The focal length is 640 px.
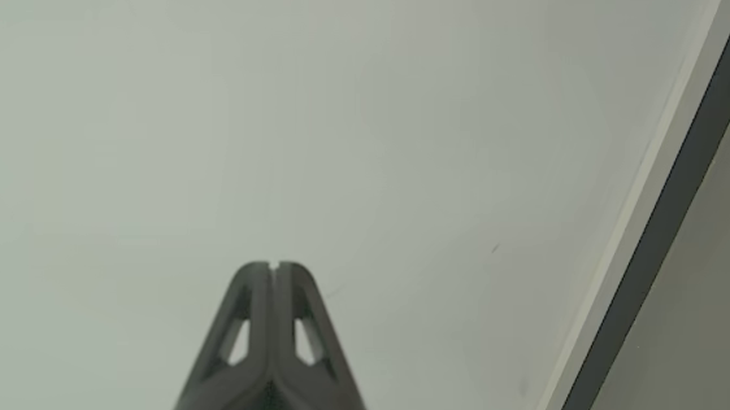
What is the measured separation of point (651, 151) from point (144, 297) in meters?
0.541

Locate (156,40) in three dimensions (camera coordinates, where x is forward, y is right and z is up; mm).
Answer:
(534, -180, 142)

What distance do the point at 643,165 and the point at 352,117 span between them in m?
0.306

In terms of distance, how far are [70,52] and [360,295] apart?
1.251 feet

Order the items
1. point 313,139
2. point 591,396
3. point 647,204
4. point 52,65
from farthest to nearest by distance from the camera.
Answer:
point 591,396 > point 647,204 > point 313,139 > point 52,65

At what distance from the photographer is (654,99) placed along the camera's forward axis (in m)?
0.652

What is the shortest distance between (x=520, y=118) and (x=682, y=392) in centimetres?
34.3

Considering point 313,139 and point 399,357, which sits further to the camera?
point 399,357

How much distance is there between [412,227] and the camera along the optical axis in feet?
2.202

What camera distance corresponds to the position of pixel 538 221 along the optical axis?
2.286ft

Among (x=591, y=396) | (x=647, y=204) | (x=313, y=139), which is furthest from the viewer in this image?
(x=591, y=396)

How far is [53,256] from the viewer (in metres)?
0.612

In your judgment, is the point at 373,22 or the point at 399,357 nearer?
the point at 373,22

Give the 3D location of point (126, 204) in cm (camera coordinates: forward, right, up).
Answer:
(60.1, -23.5, 0.2)

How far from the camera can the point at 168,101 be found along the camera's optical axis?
1.841ft

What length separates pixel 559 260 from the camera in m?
0.726

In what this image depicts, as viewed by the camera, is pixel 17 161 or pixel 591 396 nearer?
pixel 17 161

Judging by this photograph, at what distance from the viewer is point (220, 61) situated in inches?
21.78

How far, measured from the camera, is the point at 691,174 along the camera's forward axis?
2.269 ft

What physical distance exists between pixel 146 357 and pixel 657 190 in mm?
576

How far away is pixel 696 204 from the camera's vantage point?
0.707 metres

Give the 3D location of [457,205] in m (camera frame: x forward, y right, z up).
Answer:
(0.669, 0.092, 0.000)

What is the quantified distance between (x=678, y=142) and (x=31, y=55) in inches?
24.04
